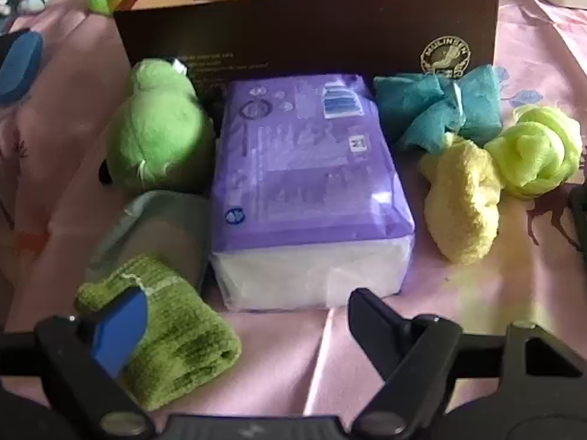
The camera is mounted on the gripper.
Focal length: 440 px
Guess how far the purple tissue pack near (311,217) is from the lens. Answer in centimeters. 20.9 cm
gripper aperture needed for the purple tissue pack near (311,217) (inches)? 3.9 in
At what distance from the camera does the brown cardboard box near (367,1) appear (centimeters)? 29.2 cm
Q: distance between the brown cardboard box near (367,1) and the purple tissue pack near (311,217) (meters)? 0.179 m
